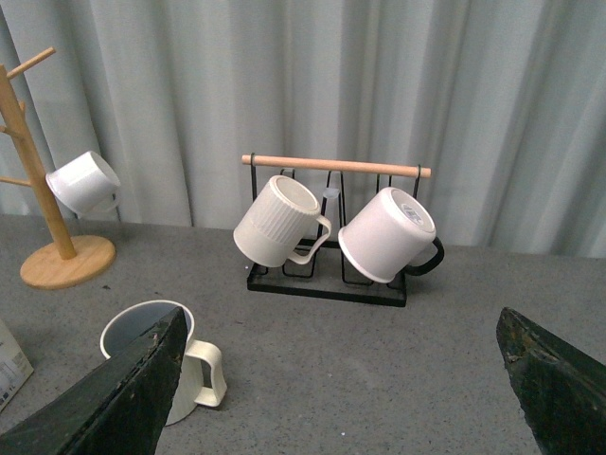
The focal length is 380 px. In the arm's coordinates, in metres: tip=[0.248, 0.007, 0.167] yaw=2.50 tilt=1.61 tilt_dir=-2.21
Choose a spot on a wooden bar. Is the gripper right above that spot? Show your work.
Wooden bar: pixel (278, 161)
Where the gripper would land: below the image
Gap right in the image ≈ -0.046 m
Gap up in the image ≈ 0.415 m
Image right, in the arm's axes = (cos(yaw), sin(yaw)) = (cos(2.50), sin(2.50)) = (-0.801, 0.598)
Image up, in the arm's axes = (-sin(yaw), cos(yaw)) = (-0.598, -0.801)
Move = gap right × image right + gap up × image up = -0.046 × (-0.801, 0.598) + 0.415 × (-0.598, -0.801) = (-0.211, -0.360) m
Target = tip + move = (0.248, 0.007) + (-0.211, -0.360) = (0.037, -0.353) m
Length of the move = √((-0.211)² + (-0.360)²) = 0.417 m
Lined up (within 0.02 m)? 0.417 ≥ 0.02, so no
